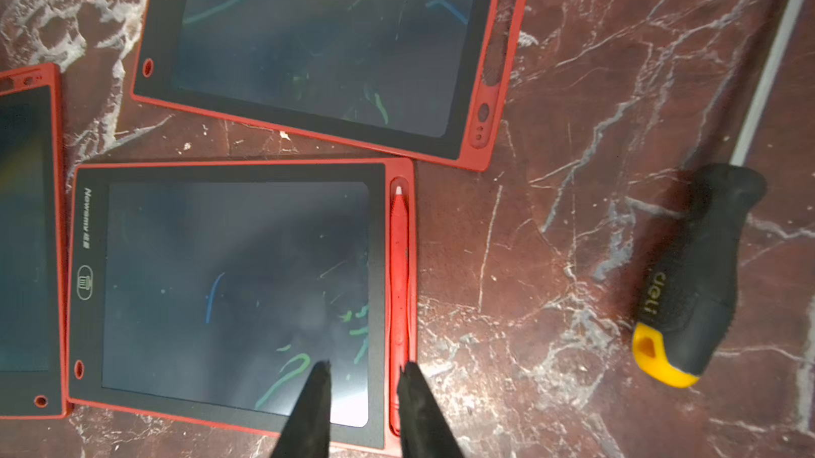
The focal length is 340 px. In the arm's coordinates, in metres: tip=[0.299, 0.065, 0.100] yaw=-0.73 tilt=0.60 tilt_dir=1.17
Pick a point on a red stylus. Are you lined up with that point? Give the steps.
Red stylus: at (398, 275)
Spot straight below the gripper: (399, 306)
Error right in the image ≈ 0.000 m
Error up in the image ≈ 0.015 m
Image right, in the arm's axes = (cos(yaw), sin(yaw)) = (cos(-0.73), sin(-0.73)) = (0.745, -0.667)
Image up, in the arm's axes = (-sin(yaw), cos(yaw)) = (0.667, 0.745)
Move = error right × image right + error up × image up = 0.000 × (0.745, -0.667) + 0.015 × (0.667, 0.745) = (0.010, 0.011) m
Goal = tip + move = (0.299, 0.065) + (0.010, 0.011) = (0.309, 0.076) m
Length of the move = √(0.010² + 0.011²) = 0.015 m
Lined up (within 0.02 m)? 0.015 < 0.02, so yes
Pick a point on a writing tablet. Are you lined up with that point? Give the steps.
Writing tablet: at (232, 296)
Spot straight below the gripper: (399, 306)
Error right in the image ≈ -0.098 m
Error up in the image ≈ 0.000 m
Image right, in the arm's axes = (cos(yaw), sin(yaw)) = (cos(-0.73), sin(-0.73)) = (0.745, -0.667)
Image up, in the arm's axes = (-sin(yaw), cos(yaw)) = (0.667, 0.745)
Move = error right × image right + error up × image up = -0.098 × (0.745, -0.667) + 0.000 × (0.667, 0.745) = (-0.073, 0.065) m
Goal = tip + move = (0.299, 0.065) + (-0.073, 0.065) = (0.226, 0.130) m
Length of the move = √((-0.073)² + 0.065²) = 0.098 m
Lined up (within 0.02 m)? 0.098 ≥ 0.02, so no
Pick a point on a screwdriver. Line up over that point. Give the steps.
Screwdriver: at (693, 275)
Spot straight below the gripper: (399, 306)
Error right in the image ≈ 0.120 m
Error up in the image ≈ 0.022 m
Image right, in the arm's axes = (cos(yaw), sin(yaw)) = (cos(-0.73), sin(-0.73)) = (0.745, -0.667)
Image up, in the arm's axes = (-sin(yaw), cos(yaw)) = (0.667, 0.745)
Move = error right × image right + error up × image up = 0.120 × (0.745, -0.667) + 0.022 × (0.667, 0.745) = (0.104, -0.064) m
Goal = tip + move = (0.299, 0.065) + (0.104, -0.064) = (0.403, 0.001) m
Length of the move = √(0.104² + (-0.064)²) = 0.122 m
Lined up before the move (within 0.02 m)? 0.122 ≥ 0.02, so no
